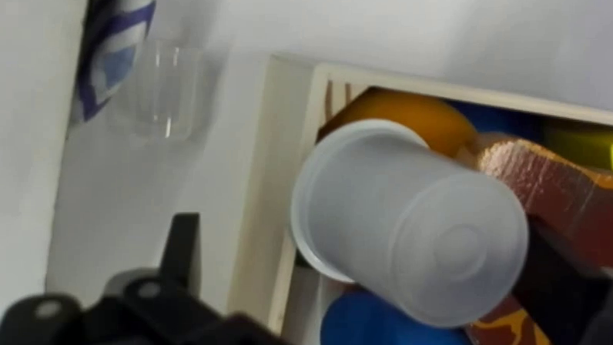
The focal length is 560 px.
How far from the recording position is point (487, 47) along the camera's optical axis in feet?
0.78

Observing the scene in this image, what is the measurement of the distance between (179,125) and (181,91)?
0.01 metres

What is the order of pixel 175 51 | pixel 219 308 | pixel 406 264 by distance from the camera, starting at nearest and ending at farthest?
pixel 406 264 < pixel 175 51 < pixel 219 308

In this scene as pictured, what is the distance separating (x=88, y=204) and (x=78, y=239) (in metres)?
0.01

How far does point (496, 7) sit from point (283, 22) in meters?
0.09

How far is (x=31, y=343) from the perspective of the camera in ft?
0.31

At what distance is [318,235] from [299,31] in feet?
0.30

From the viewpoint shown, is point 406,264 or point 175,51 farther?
point 175,51

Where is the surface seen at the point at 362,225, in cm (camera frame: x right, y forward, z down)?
(1.3, 14.1, 1.3)

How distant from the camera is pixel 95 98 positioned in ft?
0.55

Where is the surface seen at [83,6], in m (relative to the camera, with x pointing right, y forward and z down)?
(-0.058, 0.142, -0.043)

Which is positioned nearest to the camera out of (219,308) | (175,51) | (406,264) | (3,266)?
(406,264)

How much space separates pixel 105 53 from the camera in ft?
0.54

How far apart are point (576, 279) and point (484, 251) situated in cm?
2.0

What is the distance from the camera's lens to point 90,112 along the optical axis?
0.553 ft

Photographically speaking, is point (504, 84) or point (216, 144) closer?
point (216, 144)

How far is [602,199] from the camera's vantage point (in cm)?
17.5

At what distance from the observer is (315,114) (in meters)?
0.17

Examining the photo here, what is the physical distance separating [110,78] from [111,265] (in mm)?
86

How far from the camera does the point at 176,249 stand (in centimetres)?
13.1

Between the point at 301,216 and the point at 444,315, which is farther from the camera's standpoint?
the point at 301,216

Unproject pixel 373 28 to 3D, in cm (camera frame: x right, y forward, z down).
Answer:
(2.6, 22.4, -5.6)

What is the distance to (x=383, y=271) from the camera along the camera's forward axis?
0.442ft
